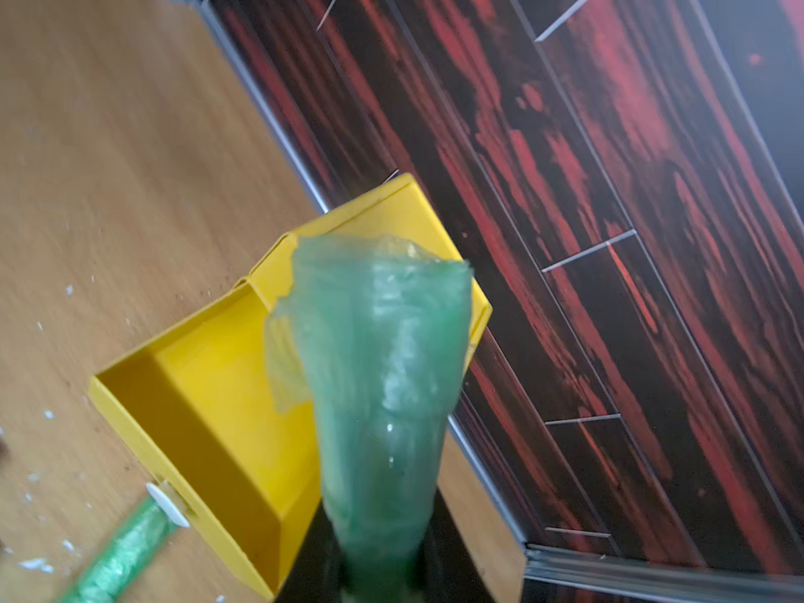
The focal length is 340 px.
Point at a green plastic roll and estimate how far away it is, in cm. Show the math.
Pixel: (140, 536)
Endpoints: (103, 550), (135, 577)
Size in the image = √((135 − 103)² + (577 − 550)²) = 42 px
Actual size ≈ 3.2 cm
Distance = focal length × actual size / size in the image = 340 × 3.2 / 42 = 25.9 cm
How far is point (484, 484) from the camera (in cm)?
65.5
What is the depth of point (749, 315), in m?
0.364
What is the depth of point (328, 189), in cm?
61.8
